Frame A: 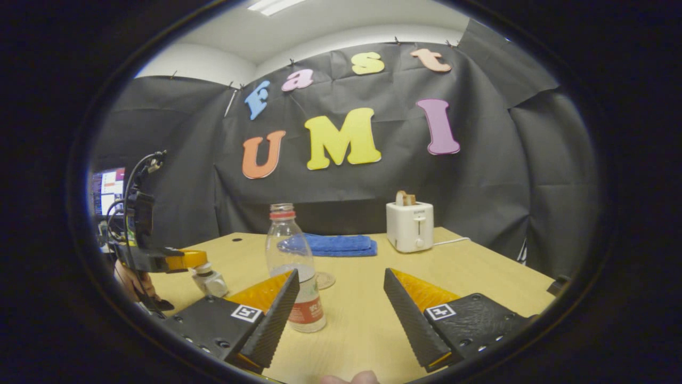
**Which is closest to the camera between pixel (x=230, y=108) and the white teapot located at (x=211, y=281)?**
The white teapot located at (x=211, y=281).

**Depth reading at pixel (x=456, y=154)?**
Around 62.2 centimetres.

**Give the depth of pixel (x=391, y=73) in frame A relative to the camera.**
Around 71.7 centimetres.

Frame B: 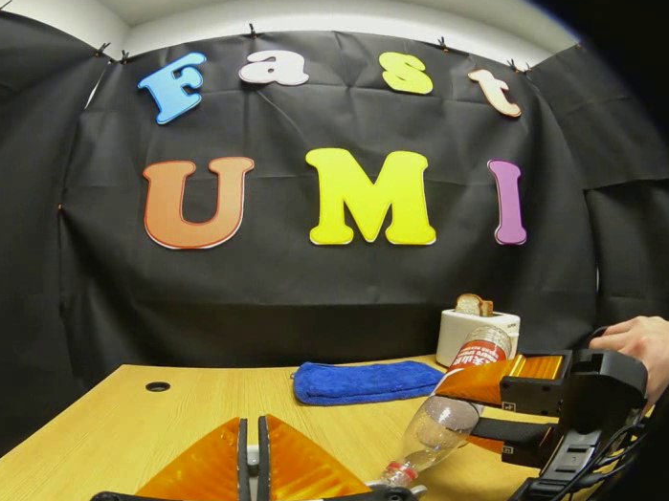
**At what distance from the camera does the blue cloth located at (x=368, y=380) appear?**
Around 58.1 centimetres.

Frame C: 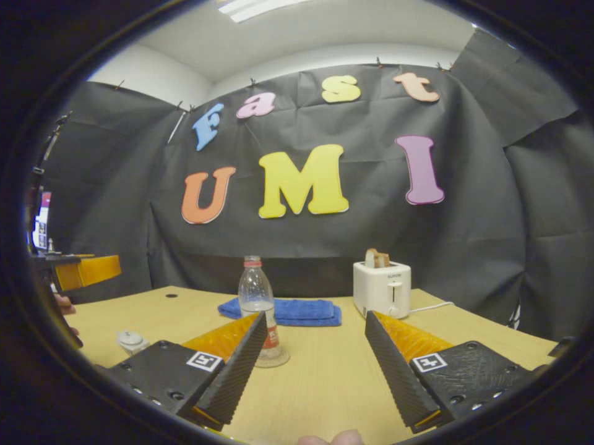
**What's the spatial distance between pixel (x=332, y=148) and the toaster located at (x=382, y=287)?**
Around 63.8 centimetres.

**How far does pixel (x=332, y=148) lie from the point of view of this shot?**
Around 76.8 centimetres.

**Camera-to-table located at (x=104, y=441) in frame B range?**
Around 25.3 centimetres.

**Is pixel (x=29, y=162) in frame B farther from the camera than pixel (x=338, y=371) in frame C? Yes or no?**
Yes.

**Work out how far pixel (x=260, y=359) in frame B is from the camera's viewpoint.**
Around 71.3 centimetres.

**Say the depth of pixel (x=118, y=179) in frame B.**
Around 69.7 centimetres.

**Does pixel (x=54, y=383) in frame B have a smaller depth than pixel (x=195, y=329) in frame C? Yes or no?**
No.

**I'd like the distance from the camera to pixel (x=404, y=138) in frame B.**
Around 85.9 centimetres.

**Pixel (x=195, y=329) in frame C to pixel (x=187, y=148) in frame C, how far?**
Around 119.7 centimetres.

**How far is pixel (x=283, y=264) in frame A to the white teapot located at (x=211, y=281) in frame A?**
Around 25.1 centimetres.

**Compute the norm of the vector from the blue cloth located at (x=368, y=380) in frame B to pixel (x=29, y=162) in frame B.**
Around 109.2 centimetres.

